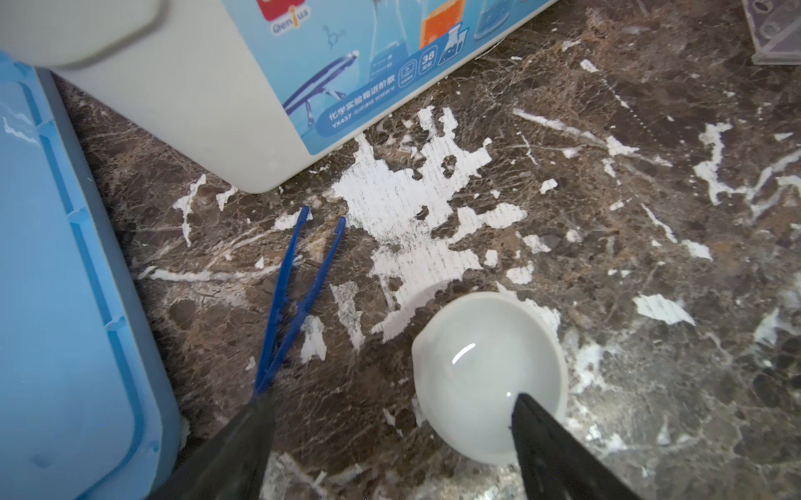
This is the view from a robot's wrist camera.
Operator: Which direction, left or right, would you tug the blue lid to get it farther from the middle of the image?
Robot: Left
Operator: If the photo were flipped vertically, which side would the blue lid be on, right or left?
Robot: Left
